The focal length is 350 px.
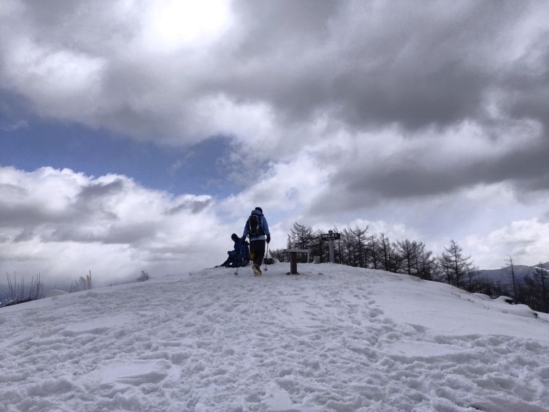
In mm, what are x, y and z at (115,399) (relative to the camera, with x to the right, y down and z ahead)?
(-2219, 2698, 4867)

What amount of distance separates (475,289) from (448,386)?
4627cm

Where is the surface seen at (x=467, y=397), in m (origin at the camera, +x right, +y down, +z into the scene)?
(2.71, 2.68, 4.88)

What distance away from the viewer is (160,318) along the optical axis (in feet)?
27.1

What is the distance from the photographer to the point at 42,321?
8.48 meters

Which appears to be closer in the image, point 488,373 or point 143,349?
point 488,373

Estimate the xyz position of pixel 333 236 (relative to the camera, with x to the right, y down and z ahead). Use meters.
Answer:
(3.88, 2.00, 22.78)

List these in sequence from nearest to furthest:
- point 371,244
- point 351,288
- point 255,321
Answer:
point 255,321 → point 351,288 → point 371,244

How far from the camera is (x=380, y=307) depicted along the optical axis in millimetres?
8930

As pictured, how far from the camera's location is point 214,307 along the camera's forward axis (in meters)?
9.20

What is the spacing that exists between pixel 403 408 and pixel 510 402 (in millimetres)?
1580

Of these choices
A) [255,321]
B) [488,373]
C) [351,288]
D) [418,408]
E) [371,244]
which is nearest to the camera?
[418,408]

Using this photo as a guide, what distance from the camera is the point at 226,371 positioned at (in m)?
5.61

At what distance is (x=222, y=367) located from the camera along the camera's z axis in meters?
5.73

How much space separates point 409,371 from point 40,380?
5837mm

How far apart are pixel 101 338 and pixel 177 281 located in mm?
6725

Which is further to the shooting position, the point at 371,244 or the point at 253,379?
the point at 371,244

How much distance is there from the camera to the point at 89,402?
192 inches

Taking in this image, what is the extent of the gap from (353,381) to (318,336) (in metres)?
1.67

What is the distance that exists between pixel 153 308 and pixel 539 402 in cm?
816

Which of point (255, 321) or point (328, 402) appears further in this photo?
point (255, 321)

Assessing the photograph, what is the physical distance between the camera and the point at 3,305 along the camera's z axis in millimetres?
14203

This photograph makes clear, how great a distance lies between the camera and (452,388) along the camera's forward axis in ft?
16.9
